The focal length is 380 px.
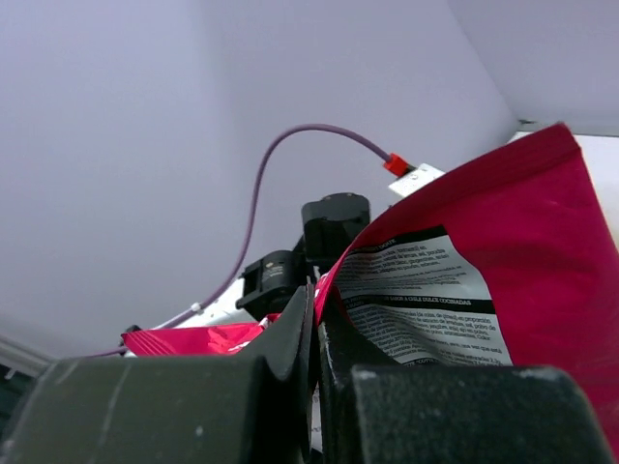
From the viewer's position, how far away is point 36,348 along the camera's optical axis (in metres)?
0.688

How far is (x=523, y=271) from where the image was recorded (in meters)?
0.142

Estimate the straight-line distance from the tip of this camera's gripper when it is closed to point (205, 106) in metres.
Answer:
0.603

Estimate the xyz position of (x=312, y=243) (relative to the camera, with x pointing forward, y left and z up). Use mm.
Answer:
(383, 4, -5)

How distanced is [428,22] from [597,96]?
1.140 feet

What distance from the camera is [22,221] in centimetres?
61.8

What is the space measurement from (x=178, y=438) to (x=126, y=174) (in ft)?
2.333

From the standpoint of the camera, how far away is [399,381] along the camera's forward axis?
3.3cm

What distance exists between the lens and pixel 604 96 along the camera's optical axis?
68.3cm

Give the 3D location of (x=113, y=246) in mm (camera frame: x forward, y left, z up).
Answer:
(683, 368, -16)

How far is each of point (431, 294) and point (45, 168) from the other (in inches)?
26.58

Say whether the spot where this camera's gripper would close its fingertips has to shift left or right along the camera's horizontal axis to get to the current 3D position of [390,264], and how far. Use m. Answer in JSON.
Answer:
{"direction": "right", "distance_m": 0.030}

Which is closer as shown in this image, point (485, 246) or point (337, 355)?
point (337, 355)

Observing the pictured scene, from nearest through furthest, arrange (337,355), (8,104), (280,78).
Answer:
(337,355) → (8,104) → (280,78)

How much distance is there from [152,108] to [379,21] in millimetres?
458

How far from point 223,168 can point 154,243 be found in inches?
7.47

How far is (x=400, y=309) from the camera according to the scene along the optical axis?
0.162m

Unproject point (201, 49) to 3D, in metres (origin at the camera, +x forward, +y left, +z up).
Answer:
(0.633, 0.194, 0.316)

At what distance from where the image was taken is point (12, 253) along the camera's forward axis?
627 mm

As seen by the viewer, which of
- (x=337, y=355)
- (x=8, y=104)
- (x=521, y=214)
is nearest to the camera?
(x=337, y=355)

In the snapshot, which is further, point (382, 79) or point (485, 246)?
point (382, 79)

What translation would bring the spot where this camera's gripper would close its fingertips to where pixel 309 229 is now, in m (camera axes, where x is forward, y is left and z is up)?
(0.227, 0.006, 0.026)

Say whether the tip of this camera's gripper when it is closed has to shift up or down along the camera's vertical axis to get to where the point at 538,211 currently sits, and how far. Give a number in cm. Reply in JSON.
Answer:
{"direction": "up", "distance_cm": 2.7}

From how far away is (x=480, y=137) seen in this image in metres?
0.903

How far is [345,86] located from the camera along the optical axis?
75.0 centimetres

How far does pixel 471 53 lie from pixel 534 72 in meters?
0.139

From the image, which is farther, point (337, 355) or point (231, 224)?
point (231, 224)
